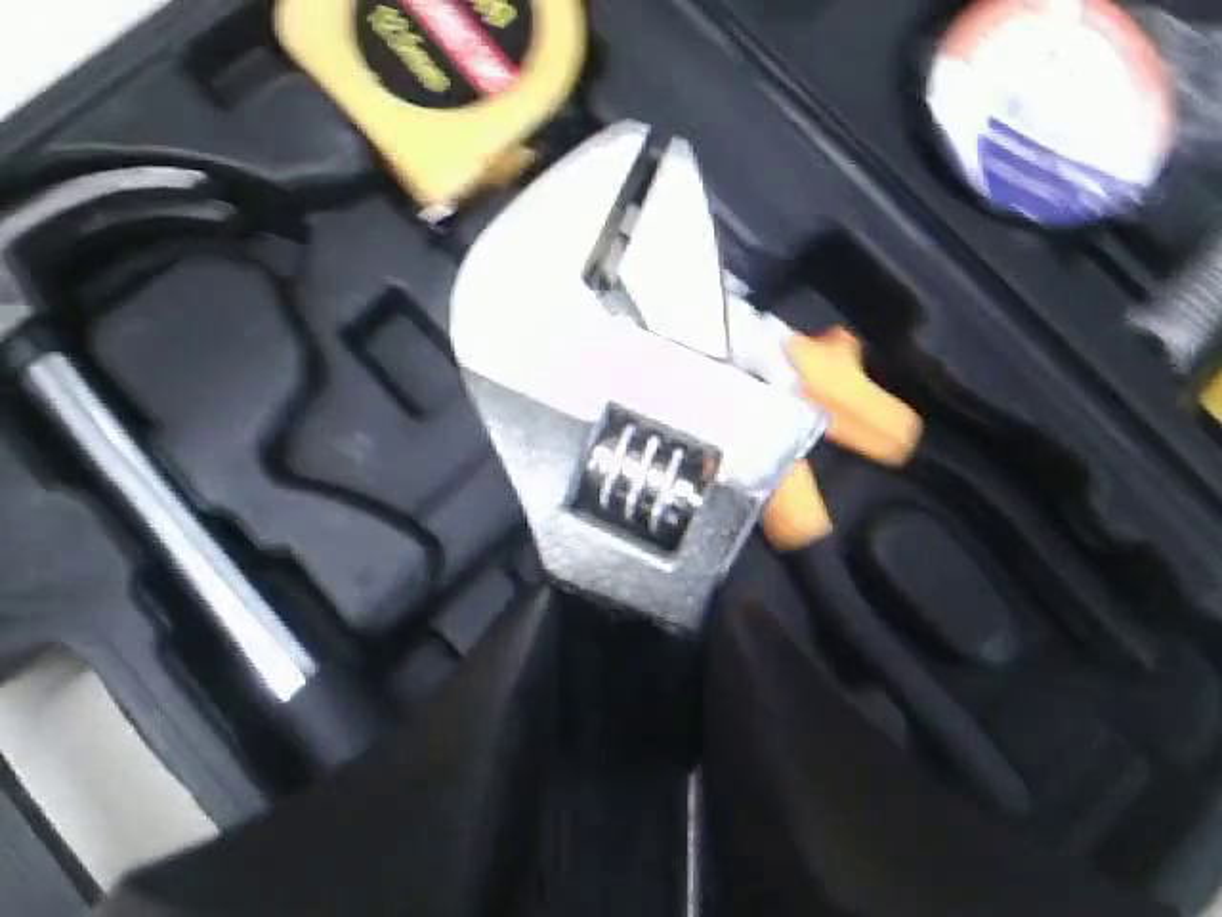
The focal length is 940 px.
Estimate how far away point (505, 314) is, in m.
0.111
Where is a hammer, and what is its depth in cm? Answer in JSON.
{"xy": [325, 711], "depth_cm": 18.1}
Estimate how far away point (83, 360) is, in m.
0.194
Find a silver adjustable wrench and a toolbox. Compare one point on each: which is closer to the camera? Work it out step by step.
Silver adjustable wrench: at (638, 400), depth ≈ 10.9 cm
Toolbox: at (1024, 577), depth ≈ 20.4 cm
Comparison: 10.9 < 20.4
Closer to the camera: silver adjustable wrench
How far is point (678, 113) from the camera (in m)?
0.204
